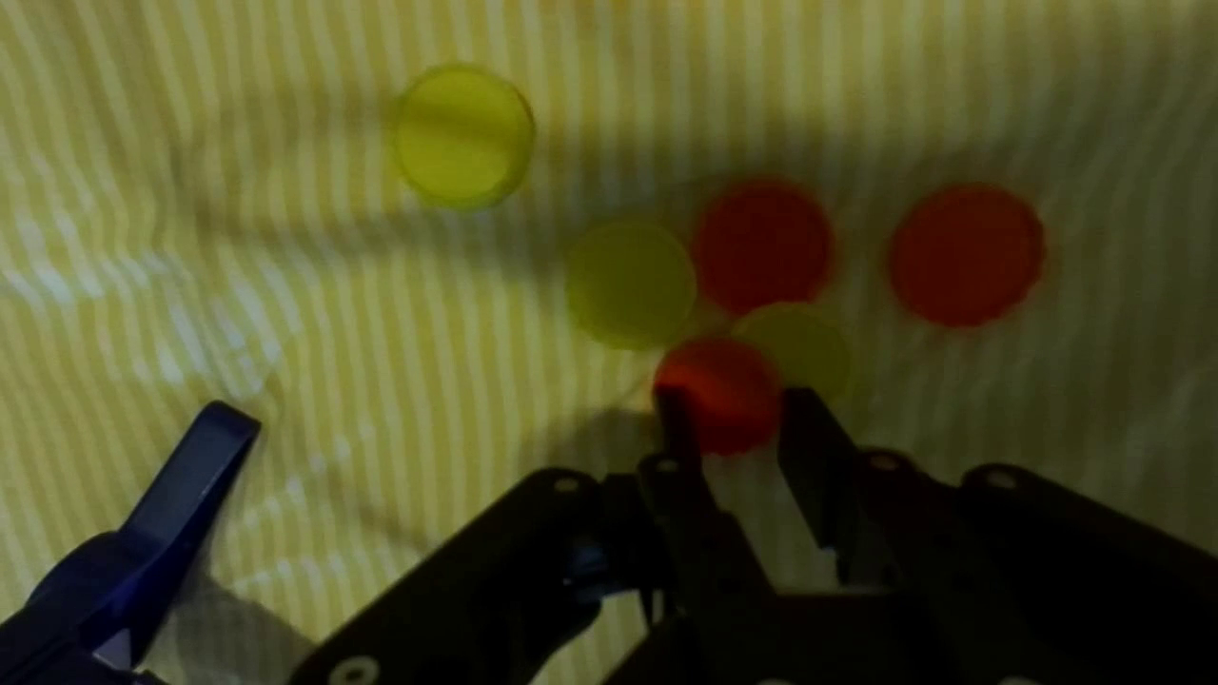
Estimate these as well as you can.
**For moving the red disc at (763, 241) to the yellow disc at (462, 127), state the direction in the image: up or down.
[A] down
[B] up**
B

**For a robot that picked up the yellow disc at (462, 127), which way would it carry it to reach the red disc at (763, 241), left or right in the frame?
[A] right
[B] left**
A

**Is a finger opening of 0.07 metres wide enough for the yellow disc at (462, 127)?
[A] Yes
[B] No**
A

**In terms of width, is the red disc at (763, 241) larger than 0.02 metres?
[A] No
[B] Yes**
B

